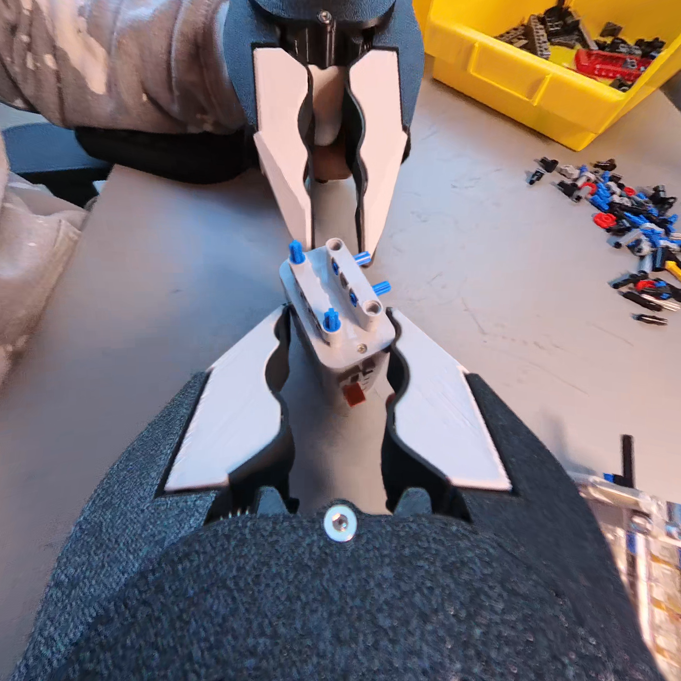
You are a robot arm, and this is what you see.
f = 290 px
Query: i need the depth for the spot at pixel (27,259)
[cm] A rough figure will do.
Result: 19 cm
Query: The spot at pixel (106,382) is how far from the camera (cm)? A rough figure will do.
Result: 18 cm
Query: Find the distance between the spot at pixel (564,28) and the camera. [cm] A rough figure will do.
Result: 36 cm
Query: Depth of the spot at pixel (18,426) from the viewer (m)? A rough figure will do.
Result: 0.17 m
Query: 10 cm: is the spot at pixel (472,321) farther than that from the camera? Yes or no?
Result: Yes
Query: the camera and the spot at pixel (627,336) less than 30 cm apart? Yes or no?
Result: Yes
